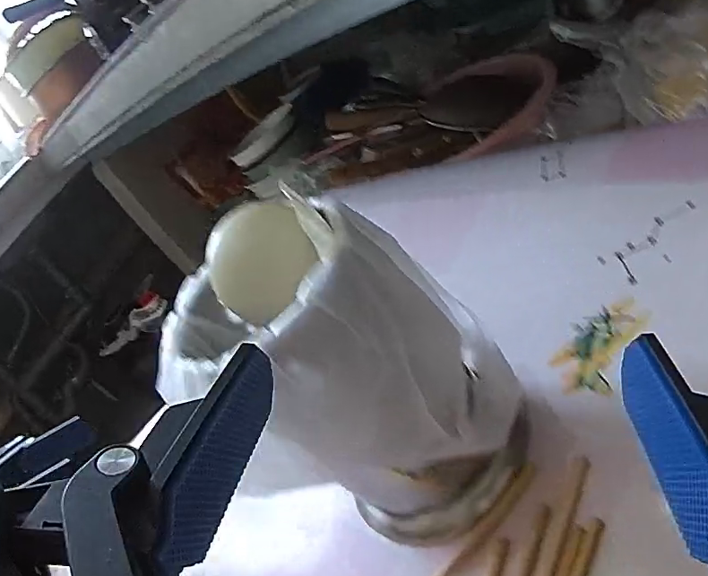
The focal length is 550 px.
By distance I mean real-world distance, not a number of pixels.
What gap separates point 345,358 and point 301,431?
1.38 inches

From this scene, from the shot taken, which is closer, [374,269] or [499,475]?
[374,269]

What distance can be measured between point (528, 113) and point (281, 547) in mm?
498

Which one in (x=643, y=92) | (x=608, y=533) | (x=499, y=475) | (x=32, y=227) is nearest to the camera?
(x=608, y=533)

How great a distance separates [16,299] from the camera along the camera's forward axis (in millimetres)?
1411

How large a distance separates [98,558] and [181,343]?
18.5cm

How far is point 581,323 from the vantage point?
32.3cm

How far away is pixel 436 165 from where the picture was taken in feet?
1.825

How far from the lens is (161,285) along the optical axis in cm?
145.0

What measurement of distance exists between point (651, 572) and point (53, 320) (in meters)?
1.657

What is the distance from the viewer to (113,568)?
65 millimetres

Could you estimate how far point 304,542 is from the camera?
0.340 m

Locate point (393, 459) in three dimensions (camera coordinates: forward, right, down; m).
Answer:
(0.225, 0.015, 0.073)

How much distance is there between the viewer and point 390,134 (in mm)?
728

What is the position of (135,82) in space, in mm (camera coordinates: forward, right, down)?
(607, -276, -239)

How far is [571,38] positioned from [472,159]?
192 mm

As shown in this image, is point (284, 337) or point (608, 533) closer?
point (284, 337)

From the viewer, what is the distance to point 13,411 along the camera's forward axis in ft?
4.959

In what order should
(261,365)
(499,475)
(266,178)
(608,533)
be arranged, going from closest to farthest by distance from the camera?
(261,365) → (608,533) → (499,475) → (266,178)

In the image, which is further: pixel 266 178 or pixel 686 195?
pixel 266 178

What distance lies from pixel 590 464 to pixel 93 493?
251 millimetres

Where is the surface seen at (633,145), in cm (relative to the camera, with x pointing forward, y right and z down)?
(38.9, 22.2, -11.0)

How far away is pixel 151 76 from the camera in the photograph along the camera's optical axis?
1.888ft
